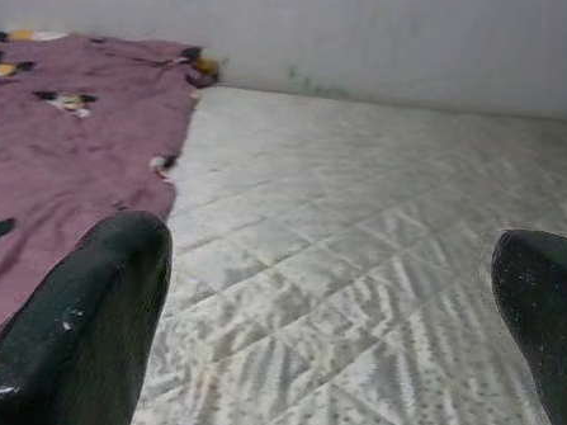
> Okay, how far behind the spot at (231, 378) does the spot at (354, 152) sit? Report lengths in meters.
0.535
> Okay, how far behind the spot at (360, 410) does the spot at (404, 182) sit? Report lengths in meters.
0.465
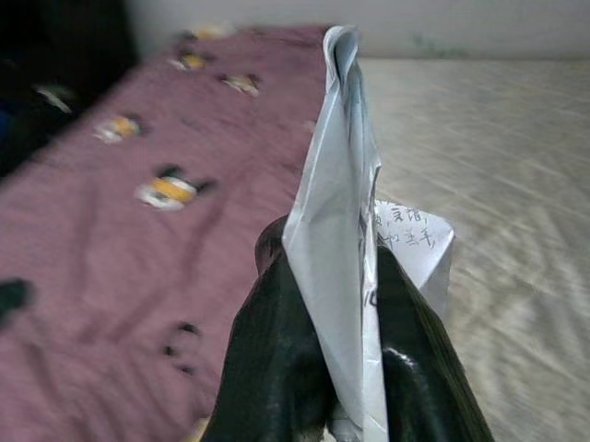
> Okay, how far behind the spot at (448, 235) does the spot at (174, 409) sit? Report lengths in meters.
0.245
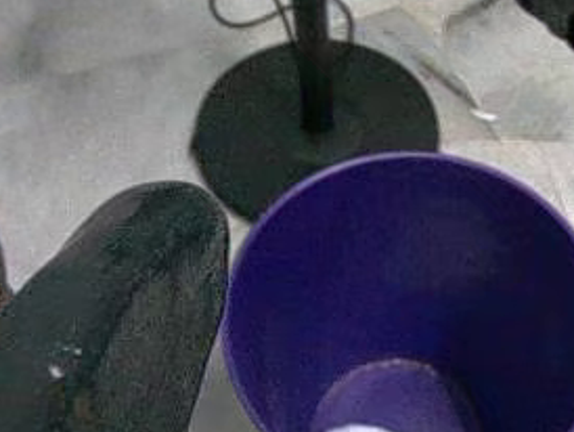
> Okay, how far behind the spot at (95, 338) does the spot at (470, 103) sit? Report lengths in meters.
0.952
